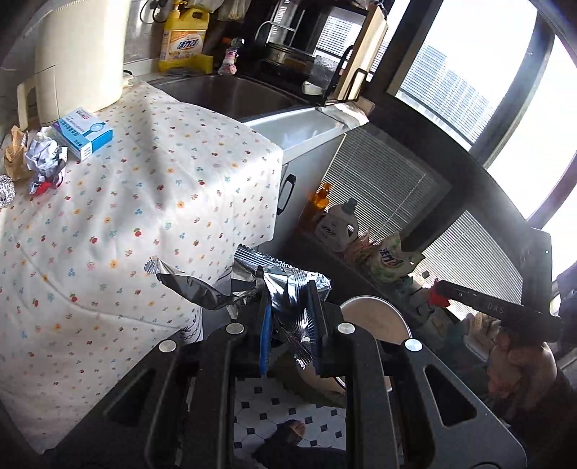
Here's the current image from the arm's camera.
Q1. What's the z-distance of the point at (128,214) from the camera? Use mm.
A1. 171mm

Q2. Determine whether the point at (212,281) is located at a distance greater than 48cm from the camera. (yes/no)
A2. no

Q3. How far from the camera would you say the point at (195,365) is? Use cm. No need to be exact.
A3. 6cm

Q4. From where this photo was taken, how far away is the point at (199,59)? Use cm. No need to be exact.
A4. 49cm

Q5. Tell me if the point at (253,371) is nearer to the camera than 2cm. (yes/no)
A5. no

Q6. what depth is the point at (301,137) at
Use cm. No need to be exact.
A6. 38cm

